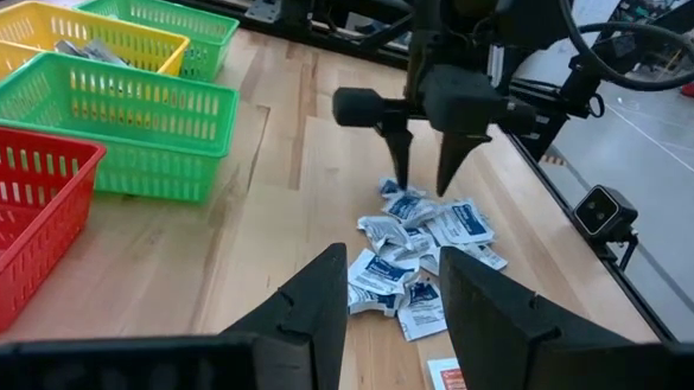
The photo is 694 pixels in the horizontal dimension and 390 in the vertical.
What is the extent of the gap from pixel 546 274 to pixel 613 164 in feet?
9.690

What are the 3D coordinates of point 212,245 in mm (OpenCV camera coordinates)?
(-100, 38, 290)

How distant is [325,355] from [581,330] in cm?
4.4

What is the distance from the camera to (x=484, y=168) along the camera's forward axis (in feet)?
1.649

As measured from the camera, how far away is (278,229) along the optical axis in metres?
0.320

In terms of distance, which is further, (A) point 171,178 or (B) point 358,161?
(B) point 358,161

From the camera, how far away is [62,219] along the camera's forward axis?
0.230 metres

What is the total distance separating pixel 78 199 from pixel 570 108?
2.882ft

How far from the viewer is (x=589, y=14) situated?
320.5 cm

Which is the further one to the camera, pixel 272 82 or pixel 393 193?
pixel 272 82

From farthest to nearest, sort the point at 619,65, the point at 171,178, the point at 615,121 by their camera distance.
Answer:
the point at 615,121 → the point at 619,65 → the point at 171,178

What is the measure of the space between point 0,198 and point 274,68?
401mm

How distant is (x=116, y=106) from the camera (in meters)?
0.355

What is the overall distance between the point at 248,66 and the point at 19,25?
0.829 feet

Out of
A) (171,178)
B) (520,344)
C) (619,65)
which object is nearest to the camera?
(520,344)

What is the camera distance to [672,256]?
1974 mm

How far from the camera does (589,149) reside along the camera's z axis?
2795mm

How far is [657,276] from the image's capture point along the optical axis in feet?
5.975

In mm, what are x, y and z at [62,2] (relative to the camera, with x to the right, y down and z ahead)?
(-422, -285, 582)

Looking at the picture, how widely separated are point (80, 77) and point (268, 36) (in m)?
0.416

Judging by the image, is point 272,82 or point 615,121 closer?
point 272,82

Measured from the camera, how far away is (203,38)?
539 mm

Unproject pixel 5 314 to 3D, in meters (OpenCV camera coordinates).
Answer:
(-0.176, 0.062, 0.204)
